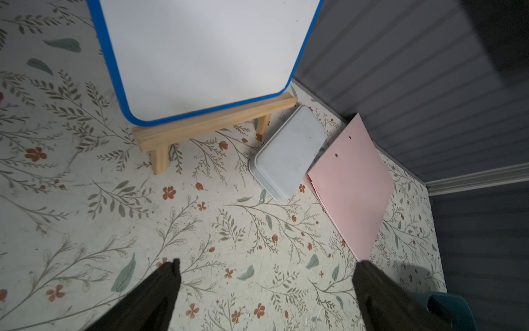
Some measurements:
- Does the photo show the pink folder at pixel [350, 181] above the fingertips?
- yes
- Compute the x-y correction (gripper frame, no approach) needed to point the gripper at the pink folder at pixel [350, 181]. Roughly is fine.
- right: 20 cm, down: 14 cm
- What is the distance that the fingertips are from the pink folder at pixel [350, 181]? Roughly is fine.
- 40 cm
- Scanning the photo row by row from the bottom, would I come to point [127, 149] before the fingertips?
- no
